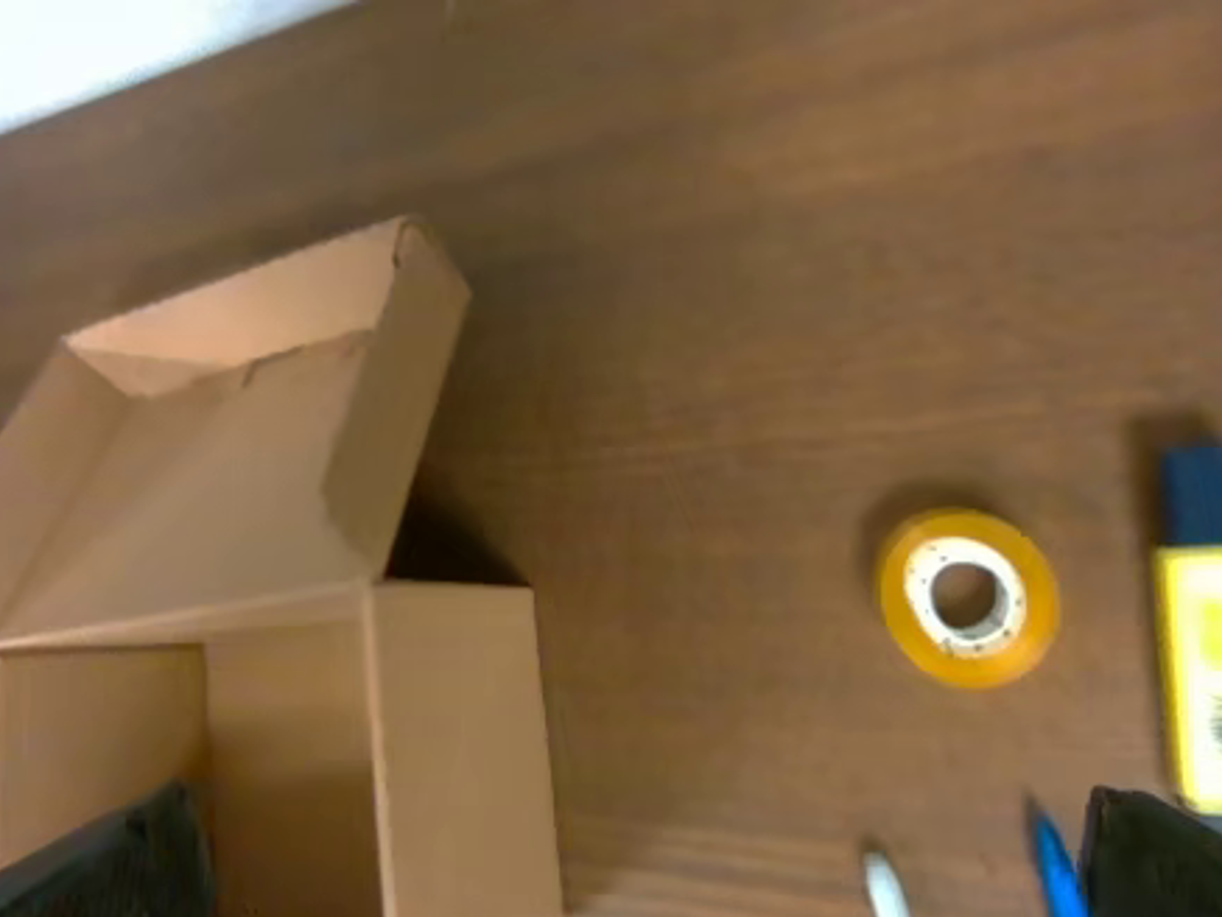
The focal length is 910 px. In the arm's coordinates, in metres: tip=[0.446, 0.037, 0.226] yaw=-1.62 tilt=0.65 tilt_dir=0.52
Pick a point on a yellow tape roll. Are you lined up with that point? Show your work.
Yellow tape roll: at (982, 655)
Where the gripper would land, going straight down: (916, 668)
Gap right in the image ≈ 0.023 m
Gap up in the image ≈ 0.006 m
Image right, in the arm's axes = (cos(yaw), sin(yaw)) = (cos(-1.62), sin(-1.62)) = (-0.049, -0.999)
Image up, in the arm's axes = (-sin(yaw), cos(yaw)) = (0.999, -0.049)
Move = gap right · image right + gap up · image up = 0.023 · (-0.049, -0.999) + 0.006 · (0.999, -0.049) = (0.005, -0.023) m
Goal = tip + move = (0.446, 0.037) + (0.005, -0.023) = (0.451, 0.014) m
Length of the move = √(0.005² + (-0.023)²) = 0.024 m
Lined up (within 0.02 m)? 0.024 ≥ 0.02, so no
